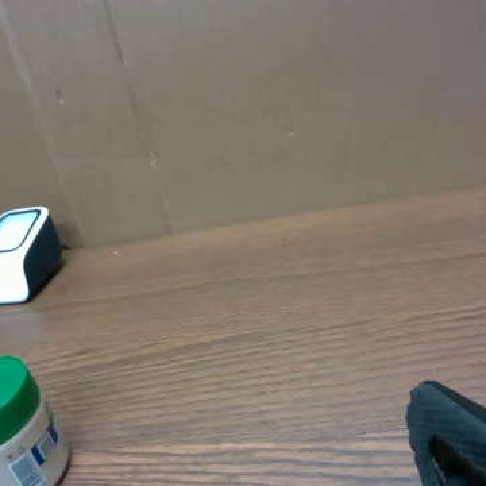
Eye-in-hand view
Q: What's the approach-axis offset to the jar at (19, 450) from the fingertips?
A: Around 0.12 meters.
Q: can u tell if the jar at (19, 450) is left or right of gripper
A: Left.
